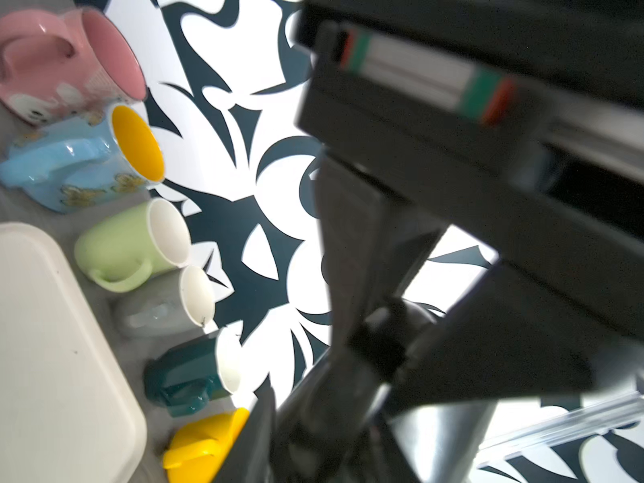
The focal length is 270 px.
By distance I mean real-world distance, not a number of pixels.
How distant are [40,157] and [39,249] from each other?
0.10 m

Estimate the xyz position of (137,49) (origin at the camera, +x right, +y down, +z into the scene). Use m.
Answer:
(-0.330, -0.322, 0.490)

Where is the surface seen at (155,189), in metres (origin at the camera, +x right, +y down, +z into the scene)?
(-0.326, -0.095, 0.535)

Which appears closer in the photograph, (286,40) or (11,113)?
(11,113)

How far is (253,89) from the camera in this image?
51.7 cm

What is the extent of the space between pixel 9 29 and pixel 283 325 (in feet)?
1.77

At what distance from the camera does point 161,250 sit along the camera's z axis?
364mm

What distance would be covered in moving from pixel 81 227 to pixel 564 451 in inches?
41.17

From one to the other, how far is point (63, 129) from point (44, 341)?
19.4 cm

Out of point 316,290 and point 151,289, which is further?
point 316,290

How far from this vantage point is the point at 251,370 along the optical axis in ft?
2.03

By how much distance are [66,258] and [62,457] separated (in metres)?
0.18

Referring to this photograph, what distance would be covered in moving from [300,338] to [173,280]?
349 mm

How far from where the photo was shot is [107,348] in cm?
31.3

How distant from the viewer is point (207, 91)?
512 mm

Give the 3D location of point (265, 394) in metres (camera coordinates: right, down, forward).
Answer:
(-0.018, 0.045, 0.085)

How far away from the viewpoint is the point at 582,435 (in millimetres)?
644

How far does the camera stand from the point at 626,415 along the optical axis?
650 millimetres

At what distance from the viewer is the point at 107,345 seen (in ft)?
1.03

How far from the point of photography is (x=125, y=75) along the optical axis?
34.1 cm

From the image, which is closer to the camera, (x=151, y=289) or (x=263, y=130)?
(x=151, y=289)

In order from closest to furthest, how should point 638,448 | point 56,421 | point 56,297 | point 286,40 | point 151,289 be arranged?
1. point 56,421
2. point 56,297
3. point 151,289
4. point 286,40
5. point 638,448

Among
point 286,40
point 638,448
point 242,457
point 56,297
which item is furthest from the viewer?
point 638,448
